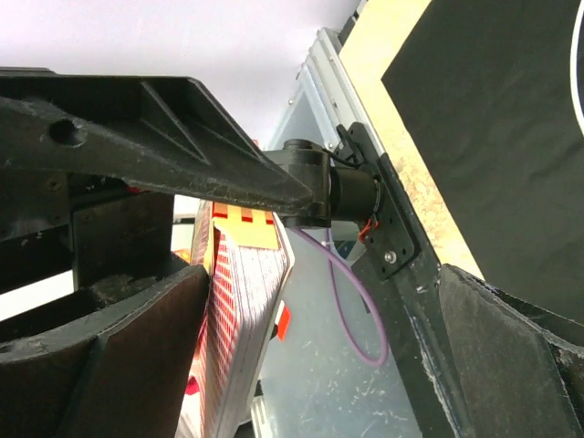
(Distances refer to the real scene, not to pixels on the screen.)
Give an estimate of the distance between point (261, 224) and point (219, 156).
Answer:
0.037 meters
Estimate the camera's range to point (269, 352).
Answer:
0.732 meters
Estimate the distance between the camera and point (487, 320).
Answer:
0.100 meters
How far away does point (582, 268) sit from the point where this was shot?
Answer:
0.264 meters
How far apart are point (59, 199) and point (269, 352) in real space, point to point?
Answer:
0.626 meters
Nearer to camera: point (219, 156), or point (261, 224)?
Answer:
point (261, 224)
